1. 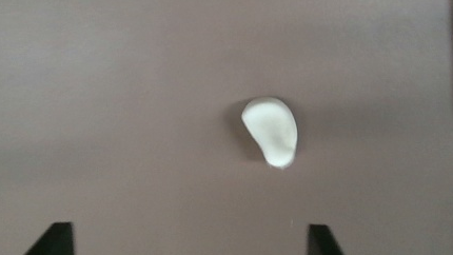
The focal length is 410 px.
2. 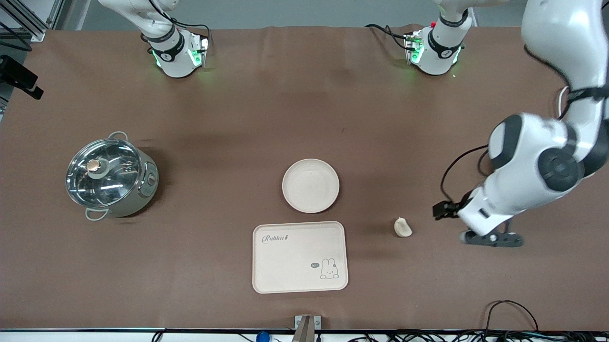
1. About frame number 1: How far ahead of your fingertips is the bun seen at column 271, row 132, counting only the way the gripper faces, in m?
0.208
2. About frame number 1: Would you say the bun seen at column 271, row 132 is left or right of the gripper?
right
